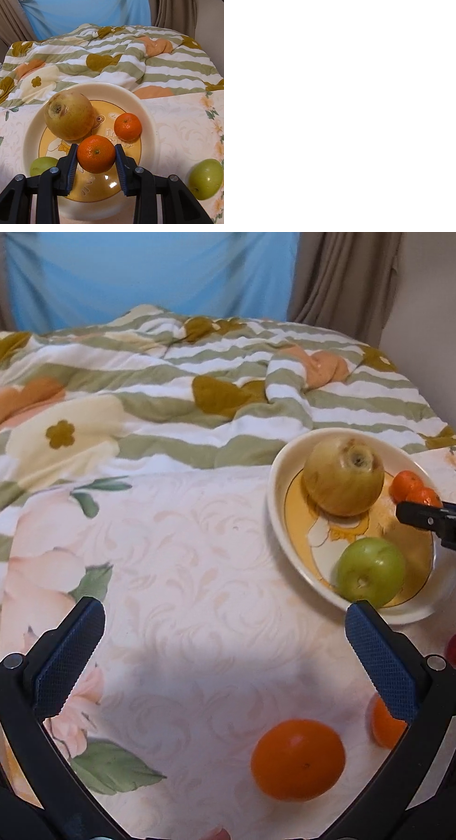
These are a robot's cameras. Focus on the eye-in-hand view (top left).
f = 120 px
true width of the large yellow-brown pear seen at (69, 116)	6.6 centimetres
the green apple seen at (41, 165) depth	12.1 centimetres
the mandarin seen at (127, 126) width, estimated	3.8 centimetres
